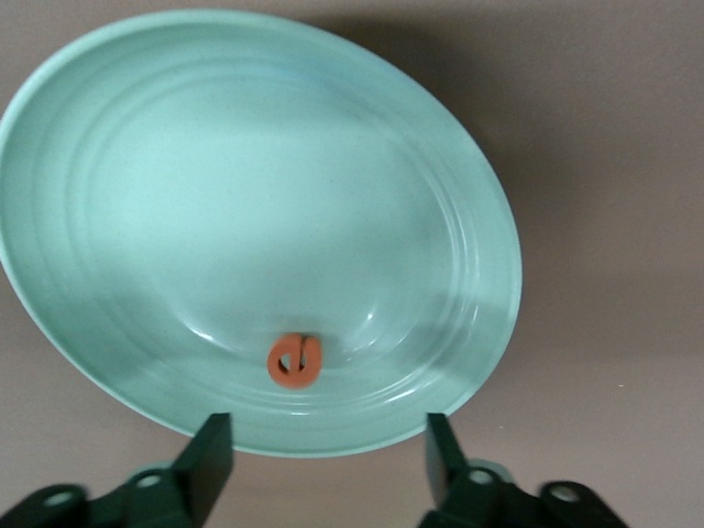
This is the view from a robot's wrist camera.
The lateral offset of the pale sage-green round plate @ (x=226, y=180) from the gripper fingertips is 0.04 m to the left.
To be aimed dead at the pale sage-green round plate @ (x=226, y=180), I should move in my camera view up.
